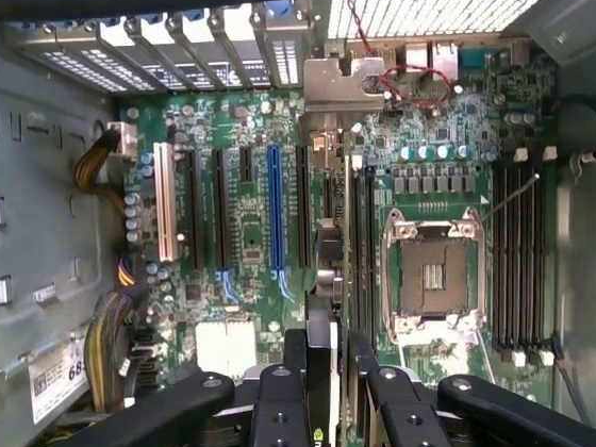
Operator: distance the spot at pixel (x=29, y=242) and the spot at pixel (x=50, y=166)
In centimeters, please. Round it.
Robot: Approx. 5 cm
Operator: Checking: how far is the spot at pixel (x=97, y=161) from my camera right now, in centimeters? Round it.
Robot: Approx. 25 cm
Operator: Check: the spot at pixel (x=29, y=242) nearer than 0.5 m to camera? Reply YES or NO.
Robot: YES
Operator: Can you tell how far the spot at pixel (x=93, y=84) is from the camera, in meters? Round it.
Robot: Approx. 0.28 m
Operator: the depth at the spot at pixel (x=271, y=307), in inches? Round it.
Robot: Approx. 12 in
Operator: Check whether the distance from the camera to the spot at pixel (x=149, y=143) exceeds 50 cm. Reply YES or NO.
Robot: NO
